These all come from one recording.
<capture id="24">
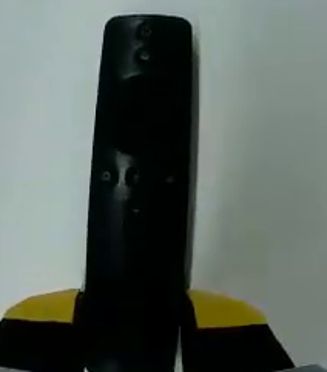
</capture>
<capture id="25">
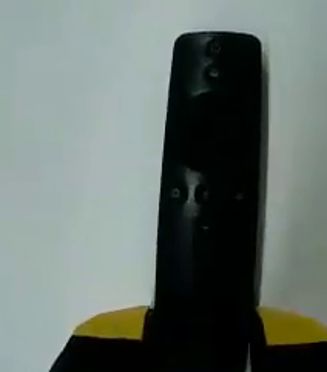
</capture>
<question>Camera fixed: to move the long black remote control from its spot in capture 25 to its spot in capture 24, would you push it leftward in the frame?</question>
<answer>Yes.</answer>
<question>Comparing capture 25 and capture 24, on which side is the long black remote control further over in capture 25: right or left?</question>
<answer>Right.</answer>
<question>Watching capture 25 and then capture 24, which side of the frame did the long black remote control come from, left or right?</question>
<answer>Right.</answer>
